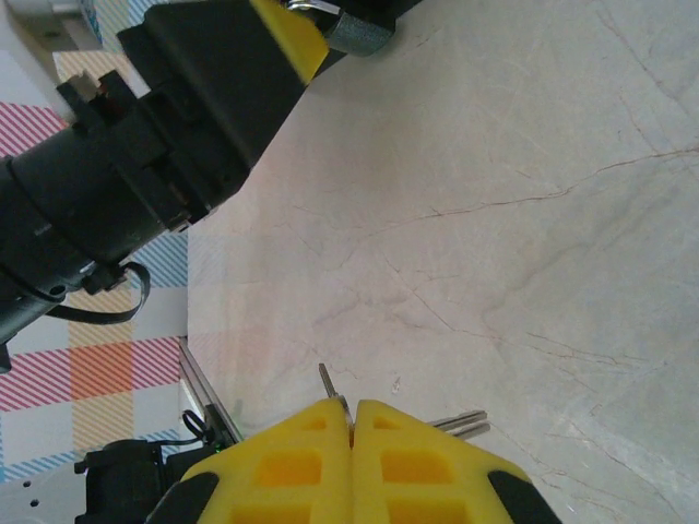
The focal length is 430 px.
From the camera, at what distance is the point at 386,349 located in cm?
22.8

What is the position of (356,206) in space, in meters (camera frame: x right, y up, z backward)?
(0.007, 0.033, -0.248)

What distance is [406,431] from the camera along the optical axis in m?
0.075

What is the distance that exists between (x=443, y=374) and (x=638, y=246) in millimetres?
97

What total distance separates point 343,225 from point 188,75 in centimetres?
13.5

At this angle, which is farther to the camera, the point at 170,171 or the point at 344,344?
the point at 344,344

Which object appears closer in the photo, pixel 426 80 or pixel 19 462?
pixel 426 80

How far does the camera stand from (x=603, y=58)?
0.128 m

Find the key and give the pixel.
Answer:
[328, 381]

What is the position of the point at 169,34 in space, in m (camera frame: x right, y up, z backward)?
(-0.057, 0.075, -0.138)

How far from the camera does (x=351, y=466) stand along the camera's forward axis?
0.212ft

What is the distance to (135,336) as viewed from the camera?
69.9 cm

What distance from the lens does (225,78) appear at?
0.146 meters

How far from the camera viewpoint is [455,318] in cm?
18.4

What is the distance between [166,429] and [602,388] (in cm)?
78.2

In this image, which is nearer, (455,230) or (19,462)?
(455,230)

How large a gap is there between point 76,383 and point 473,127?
72.4 centimetres

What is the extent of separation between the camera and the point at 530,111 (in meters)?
0.150
